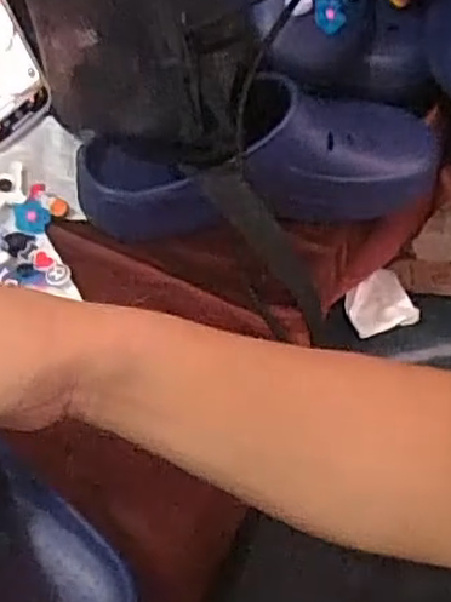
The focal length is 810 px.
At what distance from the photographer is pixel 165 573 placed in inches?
17.45

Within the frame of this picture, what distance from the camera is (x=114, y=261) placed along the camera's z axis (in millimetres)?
551

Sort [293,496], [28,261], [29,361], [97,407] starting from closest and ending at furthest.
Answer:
[29,361]
[97,407]
[293,496]
[28,261]

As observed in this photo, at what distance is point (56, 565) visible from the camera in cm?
38.4

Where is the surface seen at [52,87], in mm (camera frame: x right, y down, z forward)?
(-130, -159, 613)

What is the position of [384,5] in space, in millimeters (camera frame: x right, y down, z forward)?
(134, -249, 713)

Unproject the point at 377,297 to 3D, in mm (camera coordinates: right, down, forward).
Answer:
(142, -3, 772)

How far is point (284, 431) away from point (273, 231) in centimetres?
23.1

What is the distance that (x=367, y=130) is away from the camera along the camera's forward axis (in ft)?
1.961

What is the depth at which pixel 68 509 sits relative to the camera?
15.24 inches

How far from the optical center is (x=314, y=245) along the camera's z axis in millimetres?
614

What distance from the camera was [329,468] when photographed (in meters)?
0.357

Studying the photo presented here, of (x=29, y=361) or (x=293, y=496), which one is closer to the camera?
(x=29, y=361)

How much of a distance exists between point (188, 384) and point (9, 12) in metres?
0.413

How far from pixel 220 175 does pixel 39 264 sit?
0.435ft

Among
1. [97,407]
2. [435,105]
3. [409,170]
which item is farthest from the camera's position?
[435,105]

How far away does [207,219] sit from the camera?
1.814 ft

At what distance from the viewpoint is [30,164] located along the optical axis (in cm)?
60.0

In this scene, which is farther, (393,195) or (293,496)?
(393,195)

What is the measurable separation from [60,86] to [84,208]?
0.095 meters

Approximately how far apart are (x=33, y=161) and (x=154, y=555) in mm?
309

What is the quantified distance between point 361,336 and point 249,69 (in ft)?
0.934

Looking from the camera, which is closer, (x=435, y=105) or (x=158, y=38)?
(x=158, y=38)
